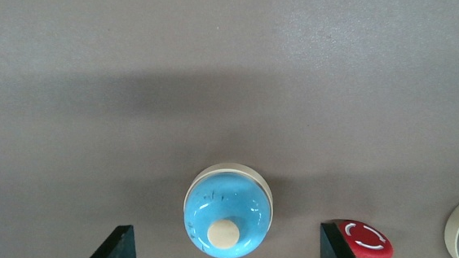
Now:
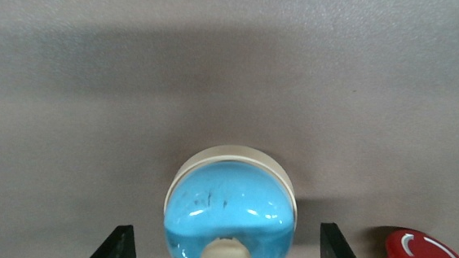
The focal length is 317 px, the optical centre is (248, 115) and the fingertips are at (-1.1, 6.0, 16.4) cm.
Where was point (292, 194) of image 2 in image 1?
[269, 195]
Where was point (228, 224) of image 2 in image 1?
[225, 211]
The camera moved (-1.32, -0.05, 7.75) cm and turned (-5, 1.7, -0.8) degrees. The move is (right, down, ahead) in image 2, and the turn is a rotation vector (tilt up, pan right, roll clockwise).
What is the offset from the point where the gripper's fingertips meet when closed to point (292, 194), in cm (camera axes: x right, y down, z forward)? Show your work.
Same point in image 1: (269, 195)
Lens distortion: small
Corrected for the turn = (269, 195) rotated by (5, -1.7, 0.8) degrees = (258, 166)
Parallax in x = 258 - 292 = -34 px
Pixels from centre = 258 - 248 = 10 px
Depth = (focal length * move right - pixels from centre * move ahead) / parallax = (317 * (-1.32) - 10 * 7.75) / (-34) = (-418.44 - 77.5) / (-34) = -495.94 / (-34) = 14.6 cm
Right of the camera = (x - centre x) * depth / focal length = (292 - 248) * 14.6 / 317 = 2.0 cm
Down from the camera = (y - centre y) * depth / focal length = (194 - 115) * 14.6 / 317 = 3.6 cm
Offset = (right, down, depth) - fingertips = (2.0, 3.6, 14.6) - (-1.1, 6.0, 16.4) = (3.1, -2.4, -1.8) cm
Between the fingers? no
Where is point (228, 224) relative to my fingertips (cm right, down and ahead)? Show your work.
Same point in image 1: (225, 211)
Lens distortion: small
Corrected for the turn = (225, 211) rotated by (5, -1.7, 0.8) degrees = (215, 181)
Parallax in y = 181 - 224 = -43 px
Pixels from centre = 181 - 115 = 66 px
Depth = (focal length * move down - pixels from centre * move ahead) / parallax = (317 * (-0.05) - 66 * 7.75) / (-43) = (-15.85 - 511.5) / (-43) = -527.35 / (-43) = 12.3 cm
Right of the camera = (x - centre x) * depth / focal length = (228 - 248) * 12.3 / 317 = -0.8 cm
Down from the camera = (y - centre y) * depth / focal length = (224 - 115) * 12.3 / 317 = 4.2 cm
Offset = (right, down, depth) - fingertips = (-0.8, 4.2, 12.3) - (-1.1, 6.0, 16.4) = (0.3, -1.8, -4.1) cm
Between the fingers? no
